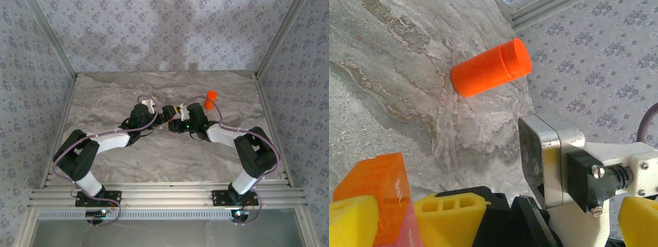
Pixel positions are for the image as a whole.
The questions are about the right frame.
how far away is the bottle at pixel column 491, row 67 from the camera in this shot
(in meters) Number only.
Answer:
0.324
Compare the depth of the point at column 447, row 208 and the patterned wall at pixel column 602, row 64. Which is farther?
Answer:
patterned wall at pixel column 602, row 64
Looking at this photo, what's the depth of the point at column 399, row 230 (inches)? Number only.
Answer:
4.4
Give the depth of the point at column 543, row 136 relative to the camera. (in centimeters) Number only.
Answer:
11.3
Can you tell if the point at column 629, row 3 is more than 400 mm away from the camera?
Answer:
yep
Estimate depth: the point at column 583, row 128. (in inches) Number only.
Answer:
25.3
